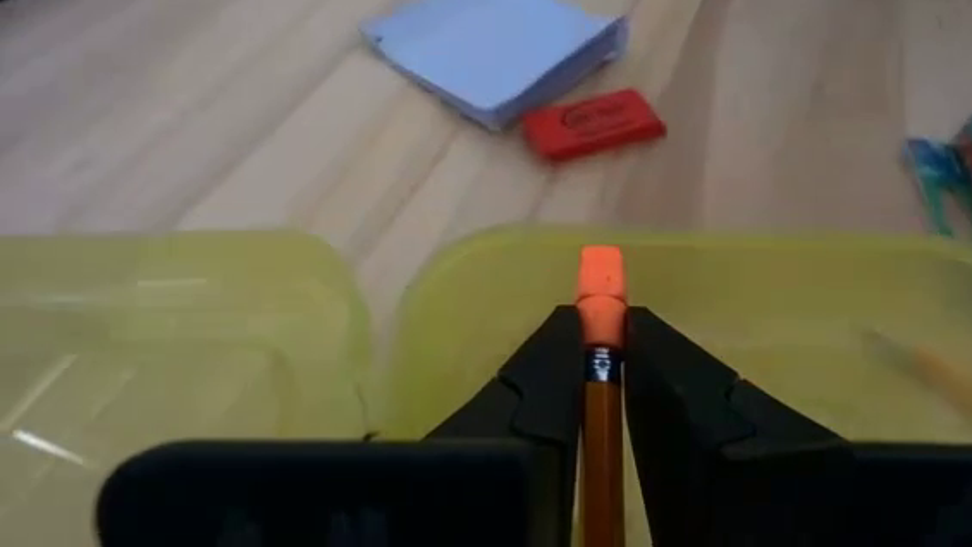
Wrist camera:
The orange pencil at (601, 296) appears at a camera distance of 10.4 cm.
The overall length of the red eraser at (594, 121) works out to 4.8 cm.
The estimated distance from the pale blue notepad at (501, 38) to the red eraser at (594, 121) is 5.6 cm.
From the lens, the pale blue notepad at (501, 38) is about 21.7 cm away.
